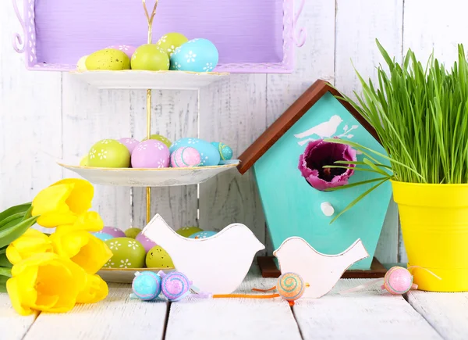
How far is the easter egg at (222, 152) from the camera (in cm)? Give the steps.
Opposite edges: (219, 141), (229, 160)
Physical span ~ 4.0 cm
Apparent span = sqrt((229 - 219)**2 + (160 - 141)**2) = 21 px
Focal length ~ 620 px
Depth = focal length * physical span / apparent span = 620 * 4.0 / 21 = 118.1 cm
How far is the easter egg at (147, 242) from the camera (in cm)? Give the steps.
Opposite edges: (138, 233), (151, 248)
Physical span ~ 3.7 cm
Apparent span = sqrt((151 - 138)**2 + (248 - 233)**2) = 20 px
Depth = focal length * physical span / apparent span = 620 * 3.7 / 20 = 114.7 cm
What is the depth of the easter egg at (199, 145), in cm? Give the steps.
Opposite edges: (172, 144), (220, 158)
Physical span ~ 9.2 cm
Apparent span = sqrt((220 - 172)**2 + (158 - 144)**2) = 50 px
Depth = focal length * physical span / apparent span = 620 * 9.2 / 50 = 114.1 cm
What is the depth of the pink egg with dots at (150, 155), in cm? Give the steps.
Opposite edges: (131, 154), (169, 154)
Physical span ~ 6.6 cm
Apparent span = 169 - 131 = 38 px
Depth = focal length * physical span / apparent span = 620 * 6.6 / 38 = 107.7 cm
